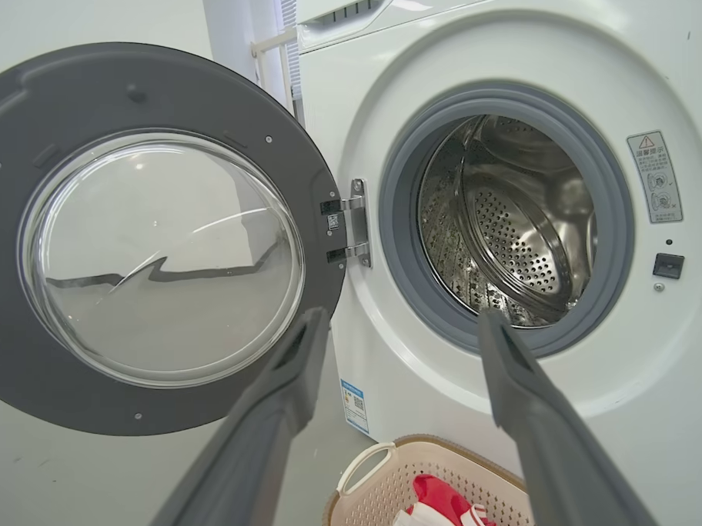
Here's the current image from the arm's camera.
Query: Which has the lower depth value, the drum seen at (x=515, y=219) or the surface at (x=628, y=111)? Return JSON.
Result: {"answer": "surface at (x=628, y=111)"}
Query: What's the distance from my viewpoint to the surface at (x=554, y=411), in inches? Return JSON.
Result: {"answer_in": 2.7}
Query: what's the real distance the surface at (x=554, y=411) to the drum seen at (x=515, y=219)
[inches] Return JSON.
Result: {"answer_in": 31.8}
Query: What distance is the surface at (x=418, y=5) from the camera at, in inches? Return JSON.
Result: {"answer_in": 17.2}
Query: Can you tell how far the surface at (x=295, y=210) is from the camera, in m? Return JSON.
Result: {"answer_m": 0.541}
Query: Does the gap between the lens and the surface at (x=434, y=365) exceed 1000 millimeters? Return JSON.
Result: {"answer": false}
